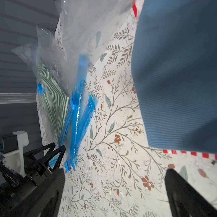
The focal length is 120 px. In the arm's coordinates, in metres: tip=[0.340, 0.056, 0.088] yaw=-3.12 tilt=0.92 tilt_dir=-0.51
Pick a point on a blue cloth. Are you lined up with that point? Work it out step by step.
Blue cloth: at (210, 74)
Going straight down, the gripper lands at: (164, 149)
Offset right in the picture ≈ 0.047 m
Offset up in the picture ≈ 0.073 m
Picture right, in the arm's axes = (cos(yaw), sin(yaw)) = (cos(-3.12), sin(-3.12)) = (-1.000, -0.022)
Picture up, in the arm's axes = (-sin(yaw), cos(yaw)) = (0.022, -1.000)
Move = offset right × picture right + offset up × picture up = 0.047 × (-1.000, -0.022) + 0.073 × (0.022, -1.000) = (-0.045, -0.074) m
Goal = tip + move = (0.340, 0.056) + (-0.045, -0.074) = (0.295, -0.018) m
Length of the move = √((-0.045)² + (-0.074)²) = 0.087 m
Lined up (within 0.02 m)? 0.087 ≥ 0.02, so no
